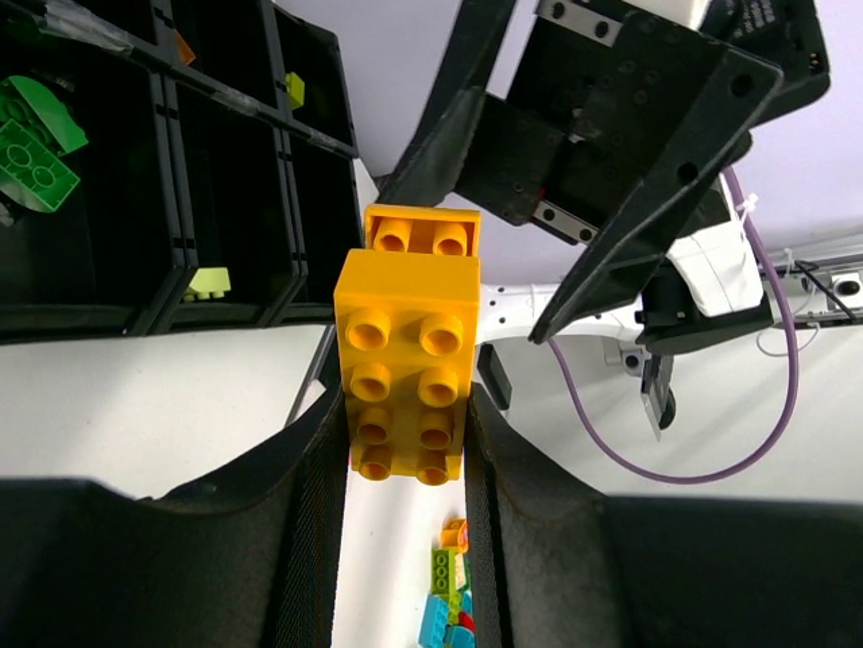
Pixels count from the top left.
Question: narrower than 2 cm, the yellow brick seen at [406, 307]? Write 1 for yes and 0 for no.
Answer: 0

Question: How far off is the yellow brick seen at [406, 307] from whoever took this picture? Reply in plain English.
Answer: It's roughly 11.2 cm from the lens.

